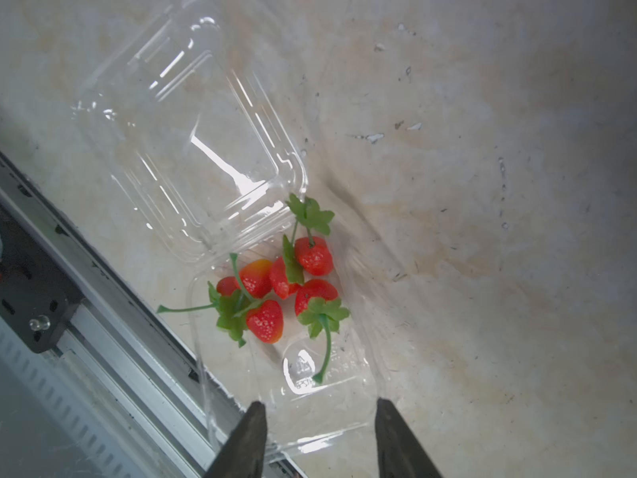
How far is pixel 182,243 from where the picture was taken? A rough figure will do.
about 19 cm
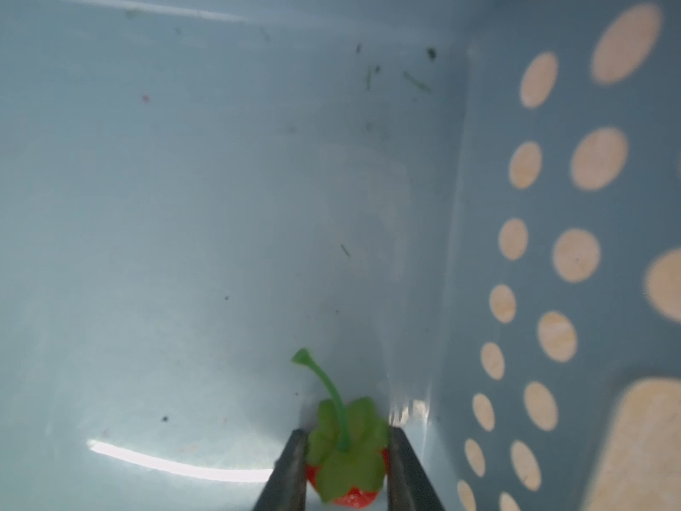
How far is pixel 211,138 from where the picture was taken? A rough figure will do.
about 7 cm
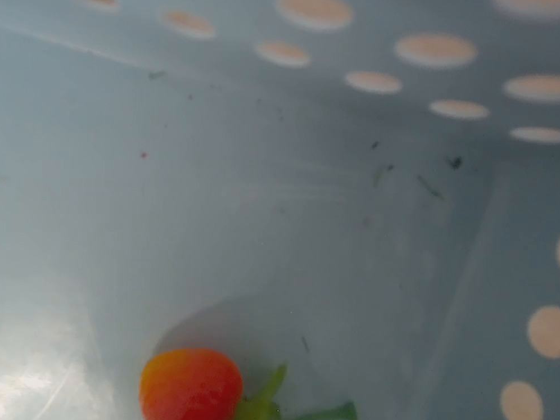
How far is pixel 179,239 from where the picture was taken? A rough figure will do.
about 8 cm
